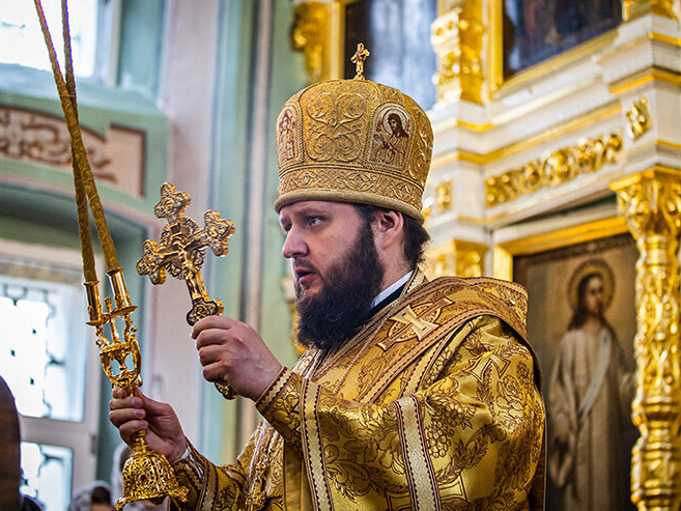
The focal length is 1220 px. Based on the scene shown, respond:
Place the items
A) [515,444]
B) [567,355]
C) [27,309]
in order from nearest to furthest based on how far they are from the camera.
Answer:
[515,444] < [567,355] < [27,309]

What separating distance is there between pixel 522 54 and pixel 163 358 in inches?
142

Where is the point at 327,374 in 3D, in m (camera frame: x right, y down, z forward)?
(-0.04, 0.34, 3.46)

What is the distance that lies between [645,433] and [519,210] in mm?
1944

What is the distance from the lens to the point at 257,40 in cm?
1024

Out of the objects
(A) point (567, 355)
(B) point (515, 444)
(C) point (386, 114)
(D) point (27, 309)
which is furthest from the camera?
(D) point (27, 309)

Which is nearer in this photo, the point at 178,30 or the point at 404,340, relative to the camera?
the point at 404,340

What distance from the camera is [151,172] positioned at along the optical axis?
9922mm

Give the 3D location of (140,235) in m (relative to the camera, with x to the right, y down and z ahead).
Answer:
(-1.59, -0.16, 9.70)

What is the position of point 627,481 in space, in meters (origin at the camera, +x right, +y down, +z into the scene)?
(1.66, 1.30, 7.02)

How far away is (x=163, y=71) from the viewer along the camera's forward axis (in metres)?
10.3

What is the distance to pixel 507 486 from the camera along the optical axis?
308 centimetres

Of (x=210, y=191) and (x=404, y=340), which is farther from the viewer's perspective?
(x=210, y=191)

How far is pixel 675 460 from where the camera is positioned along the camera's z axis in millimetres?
6595

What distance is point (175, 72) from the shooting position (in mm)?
10296

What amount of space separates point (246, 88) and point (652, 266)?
4288 mm

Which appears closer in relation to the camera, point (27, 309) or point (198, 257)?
point (198, 257)

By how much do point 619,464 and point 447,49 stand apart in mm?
3278

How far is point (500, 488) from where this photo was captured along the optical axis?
9.97ft

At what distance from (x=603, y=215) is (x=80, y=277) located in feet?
14.1

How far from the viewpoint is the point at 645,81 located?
7030mm

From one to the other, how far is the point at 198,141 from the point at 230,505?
6.74 m

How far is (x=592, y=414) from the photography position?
7.31 metres
